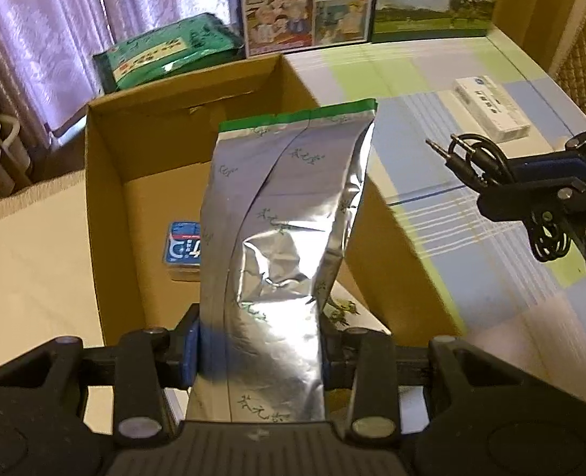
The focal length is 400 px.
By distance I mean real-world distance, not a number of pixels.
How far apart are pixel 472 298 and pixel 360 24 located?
47.1 cm

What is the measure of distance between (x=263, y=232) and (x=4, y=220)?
2.980ft

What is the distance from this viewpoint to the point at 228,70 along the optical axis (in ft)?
1.257

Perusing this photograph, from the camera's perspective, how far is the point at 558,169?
159 mm

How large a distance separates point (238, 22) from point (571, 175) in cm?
52.2

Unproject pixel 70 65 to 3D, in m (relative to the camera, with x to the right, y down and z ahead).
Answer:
(-0.903, -0.706, 1.350)

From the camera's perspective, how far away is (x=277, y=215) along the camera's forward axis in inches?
4.90

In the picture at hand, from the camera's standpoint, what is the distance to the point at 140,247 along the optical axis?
1.349ft

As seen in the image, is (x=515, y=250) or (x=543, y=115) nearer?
(x=515, y=250)

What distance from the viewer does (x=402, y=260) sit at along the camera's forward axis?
0.932 ft

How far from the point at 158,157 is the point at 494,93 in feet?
1.637

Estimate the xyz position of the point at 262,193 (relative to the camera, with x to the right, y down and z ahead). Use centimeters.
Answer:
(-1.0, -1.5, 13.3)

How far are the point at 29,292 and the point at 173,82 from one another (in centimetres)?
56.5

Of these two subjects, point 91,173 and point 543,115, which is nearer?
point 91,173

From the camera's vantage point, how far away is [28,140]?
4.580 feet

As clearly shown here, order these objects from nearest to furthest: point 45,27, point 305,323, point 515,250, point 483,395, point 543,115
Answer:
point 483,395
point 305,323
point 515,250
point 543,115
point 45,27

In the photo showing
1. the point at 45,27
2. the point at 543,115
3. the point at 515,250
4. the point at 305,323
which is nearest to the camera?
the point at 305,323

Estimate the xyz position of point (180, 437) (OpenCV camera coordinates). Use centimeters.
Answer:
(-1.8, 3.3, 5.8)

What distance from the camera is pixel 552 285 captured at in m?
0.397

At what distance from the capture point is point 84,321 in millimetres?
641

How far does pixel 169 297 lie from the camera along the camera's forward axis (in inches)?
15.09

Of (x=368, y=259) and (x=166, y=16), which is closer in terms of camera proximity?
(x=368, y=259)

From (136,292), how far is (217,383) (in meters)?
0.285
